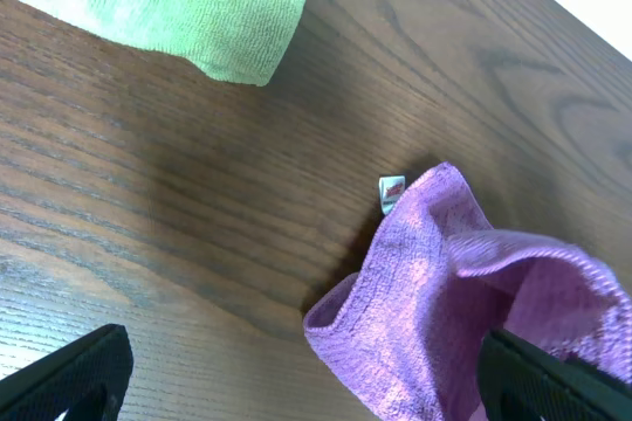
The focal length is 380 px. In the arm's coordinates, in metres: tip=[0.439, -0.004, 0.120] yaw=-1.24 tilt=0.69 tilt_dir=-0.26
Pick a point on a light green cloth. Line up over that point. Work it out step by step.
Light green cloth: pixel (231, 34)
Spot straight below the gripper: (202, 292)
Error right in the image: about 0.003 m
Error up in the image: about 0.131 m
Image right, in the arm's axes = (cos(yaw), sin(yaw)) = (cos(-1.24), sin(-1.24)) = (0.325, -0.946)
Image up, in the arm's axes = (-sin(yaw), cos(yaw)) = (0.946, 0.325)
Move = error right * image right + error up * image up = 0.003 * (0.325, -0.946) + 0.131 * (0.946, 0.325) = (0.125, 0.040) m
Target = tip + move = (0.439, -0.004) + (0.125, 0.040) = (0.564, 0.036) m
Length of the move = sqrt(0.125^2 + 0.040^2) = 0.131 m
Already lined up (within 0.02 m)? 0.131 >= 0.02, so no
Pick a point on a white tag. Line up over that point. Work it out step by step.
White tag: pixel (392, 185)
Spot straight below the gripper: (202, 292)
Error right in the image: about 0.128 m
Error up in the image: about 0.069 m
Image right, in the arm's axes = (cos(yaw), sin(yaw)) = (cos(-1.24), sin(-1.24)) = (0.325, -0.946)
Image up, in the arm's axes = (-sin(yaw), cos(yaw)) = (0.946, 0.325)
Move = error right * image right + error up * image up = 0.128 * (0.325, -0.946) + 0.069 * (0.946, 0.325) = (0.107, -0.099) m
Target = tip + move = (0.439, -0.004) + (0.107, -0.099) = (0.546, -0.103) m
Length of the move = sqrt(0.107^2 + (-0.099)^2) = 0.146 m
Already lined up (within 0.02 m)? 0.146 >= 0.02, so no
